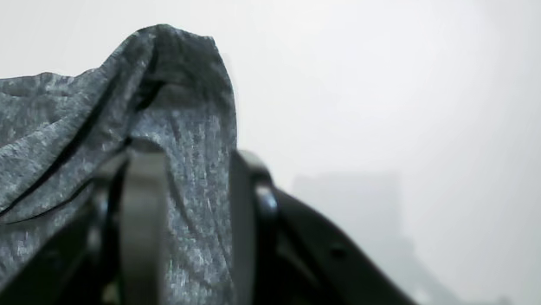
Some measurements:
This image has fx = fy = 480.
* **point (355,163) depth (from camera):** 29 cm
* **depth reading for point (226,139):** 28 cm
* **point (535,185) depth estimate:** 30 cm
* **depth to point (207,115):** 28 cm
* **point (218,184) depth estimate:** 27 cm
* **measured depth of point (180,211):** 27 cm
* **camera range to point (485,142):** 30 cm
